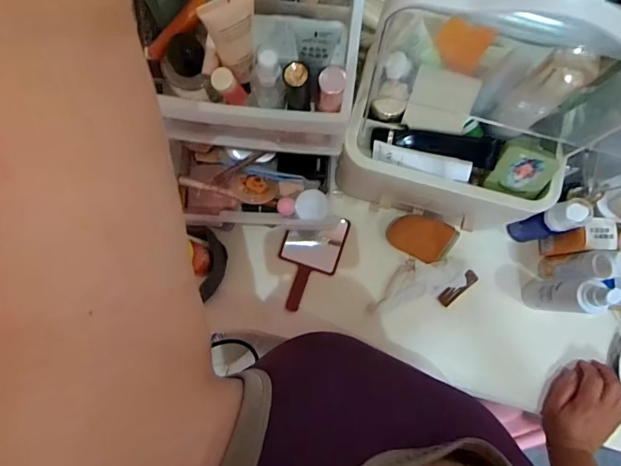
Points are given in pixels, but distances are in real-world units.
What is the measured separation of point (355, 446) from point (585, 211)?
38.4 centimetres

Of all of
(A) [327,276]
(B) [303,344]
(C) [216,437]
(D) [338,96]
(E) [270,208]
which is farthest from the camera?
(A) [327,276]

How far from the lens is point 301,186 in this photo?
52.6cm

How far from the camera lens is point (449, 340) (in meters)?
0.587

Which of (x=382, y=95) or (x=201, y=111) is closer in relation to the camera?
(x=201, y=111)

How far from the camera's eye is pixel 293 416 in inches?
16.28

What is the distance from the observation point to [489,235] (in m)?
0.609

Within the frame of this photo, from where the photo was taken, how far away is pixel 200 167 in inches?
20.86

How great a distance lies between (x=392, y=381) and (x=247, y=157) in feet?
1.053

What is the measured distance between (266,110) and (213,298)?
29.8 cm

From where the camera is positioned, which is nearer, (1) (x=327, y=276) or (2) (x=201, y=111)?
(2) (x=201, y=111)

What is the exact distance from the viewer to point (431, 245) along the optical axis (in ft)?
1.893

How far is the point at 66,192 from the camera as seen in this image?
176mm

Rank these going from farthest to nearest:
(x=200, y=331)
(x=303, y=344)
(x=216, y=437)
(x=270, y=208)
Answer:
(x=270, y=208) → (x=303, y=344) → (x=200, y=331) → (x=216, y=437)

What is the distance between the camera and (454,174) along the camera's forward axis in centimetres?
46.0

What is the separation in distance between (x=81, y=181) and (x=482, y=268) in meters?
0.563

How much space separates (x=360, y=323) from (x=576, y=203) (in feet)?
1.039

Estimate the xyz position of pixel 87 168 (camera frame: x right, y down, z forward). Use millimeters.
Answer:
(-103, -30, 183)

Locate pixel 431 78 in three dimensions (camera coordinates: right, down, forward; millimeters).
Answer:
(139, -178, 457)

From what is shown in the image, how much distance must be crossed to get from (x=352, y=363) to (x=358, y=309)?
155 millimetres

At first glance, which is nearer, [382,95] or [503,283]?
[382,95]

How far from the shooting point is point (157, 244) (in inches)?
7.94

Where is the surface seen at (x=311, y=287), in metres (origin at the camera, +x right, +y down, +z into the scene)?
(0.001, 0.081, 0.596)
